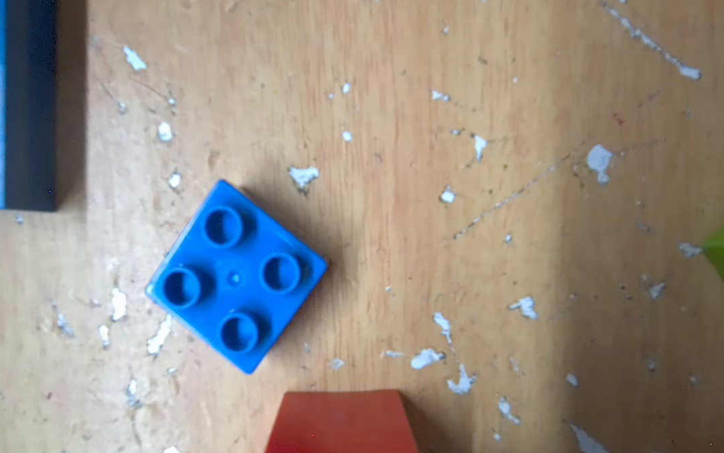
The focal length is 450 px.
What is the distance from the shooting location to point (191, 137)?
0.394 feet

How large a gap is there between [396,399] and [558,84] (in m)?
0.09

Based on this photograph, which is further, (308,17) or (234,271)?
(308,17)

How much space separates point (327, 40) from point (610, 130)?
0.08 m

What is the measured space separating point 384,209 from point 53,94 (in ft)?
0.30

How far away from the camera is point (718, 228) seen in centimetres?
12.7

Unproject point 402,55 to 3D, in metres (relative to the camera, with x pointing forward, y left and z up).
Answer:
(0.123, -0.010, 0.040)

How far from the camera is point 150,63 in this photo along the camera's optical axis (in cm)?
12.0

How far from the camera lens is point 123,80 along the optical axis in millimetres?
119

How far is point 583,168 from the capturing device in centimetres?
12.5

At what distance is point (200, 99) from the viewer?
12.0cm

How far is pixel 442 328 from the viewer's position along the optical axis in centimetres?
12.3

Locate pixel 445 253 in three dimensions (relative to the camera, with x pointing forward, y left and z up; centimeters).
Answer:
(12.3, -2.2, -0.7)

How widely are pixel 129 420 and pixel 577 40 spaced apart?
153 mm

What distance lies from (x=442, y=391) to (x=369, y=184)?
56 millimetres

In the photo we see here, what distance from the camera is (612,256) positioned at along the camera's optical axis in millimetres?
126

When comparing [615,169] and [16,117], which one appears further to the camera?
[615,169]

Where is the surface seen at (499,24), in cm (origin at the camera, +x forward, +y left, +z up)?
(12.4, -3.4, 4.7)

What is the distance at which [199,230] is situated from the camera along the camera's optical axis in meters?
0.10
